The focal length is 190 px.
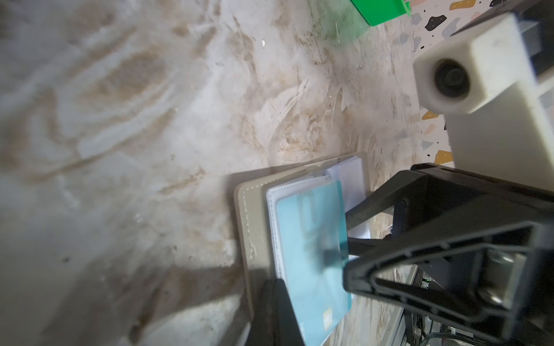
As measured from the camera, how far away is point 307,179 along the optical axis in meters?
0.113

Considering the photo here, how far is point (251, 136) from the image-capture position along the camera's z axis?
99mm

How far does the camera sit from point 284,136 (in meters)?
0.118

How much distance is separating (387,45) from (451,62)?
10.98 inches

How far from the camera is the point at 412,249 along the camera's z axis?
0.306 ft

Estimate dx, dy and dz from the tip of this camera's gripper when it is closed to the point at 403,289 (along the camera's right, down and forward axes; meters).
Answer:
(0.070, 0.002, 0.009)

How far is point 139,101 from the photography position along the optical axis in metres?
0.065

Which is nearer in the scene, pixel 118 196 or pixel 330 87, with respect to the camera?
pixel 118 196

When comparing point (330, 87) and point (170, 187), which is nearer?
point (170, 187)

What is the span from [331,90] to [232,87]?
104 mm

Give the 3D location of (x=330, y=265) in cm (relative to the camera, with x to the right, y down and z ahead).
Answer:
(3.4, 4.7, 11.8)

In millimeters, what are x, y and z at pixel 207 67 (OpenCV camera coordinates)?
(-28, -46, 84)

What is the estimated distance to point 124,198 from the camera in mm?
61

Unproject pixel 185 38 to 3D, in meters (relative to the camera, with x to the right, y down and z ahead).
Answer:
(-0.035, -0.053, 0.078)

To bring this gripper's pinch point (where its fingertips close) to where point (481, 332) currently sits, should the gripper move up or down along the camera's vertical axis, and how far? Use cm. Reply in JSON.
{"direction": "down", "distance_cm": 1.9}

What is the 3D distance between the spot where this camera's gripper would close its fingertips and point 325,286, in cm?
3.8

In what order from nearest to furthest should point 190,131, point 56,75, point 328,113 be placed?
point 56,75, point 190,131, point 328,113

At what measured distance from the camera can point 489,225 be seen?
0.085 m

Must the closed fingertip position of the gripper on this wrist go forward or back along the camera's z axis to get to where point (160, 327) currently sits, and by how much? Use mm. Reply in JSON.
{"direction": "back", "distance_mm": 27}

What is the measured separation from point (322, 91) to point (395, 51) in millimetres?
308

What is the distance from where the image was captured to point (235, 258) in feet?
0.292

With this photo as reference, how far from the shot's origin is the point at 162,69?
71 millimetres

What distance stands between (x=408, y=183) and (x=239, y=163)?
0.373 ft

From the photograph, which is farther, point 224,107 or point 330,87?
point 330,87

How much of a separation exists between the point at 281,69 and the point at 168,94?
73 millimetres

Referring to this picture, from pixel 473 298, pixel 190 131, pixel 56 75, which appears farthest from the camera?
pixel 473 298

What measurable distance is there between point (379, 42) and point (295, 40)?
0.224m
